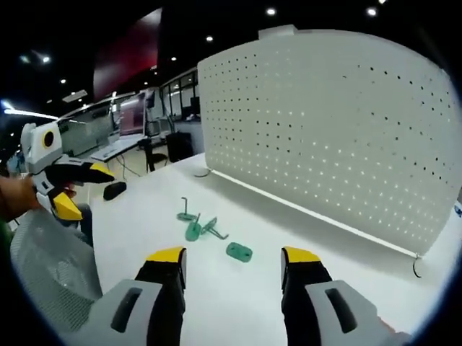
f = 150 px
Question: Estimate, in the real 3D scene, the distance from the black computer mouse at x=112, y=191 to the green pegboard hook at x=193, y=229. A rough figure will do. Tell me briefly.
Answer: roughly 0.34 m

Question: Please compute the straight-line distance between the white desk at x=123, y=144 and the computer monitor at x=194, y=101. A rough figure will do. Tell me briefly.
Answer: Looks like 2.33 m.

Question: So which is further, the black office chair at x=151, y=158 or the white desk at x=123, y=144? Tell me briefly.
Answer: The black office chair.

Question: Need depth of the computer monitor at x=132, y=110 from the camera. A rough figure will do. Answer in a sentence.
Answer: The computer monitor at x=132, y=110 sits about 0.64 m away.

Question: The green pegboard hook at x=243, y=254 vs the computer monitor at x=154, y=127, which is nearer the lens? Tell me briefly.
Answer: The green pegboard hook, it seems.

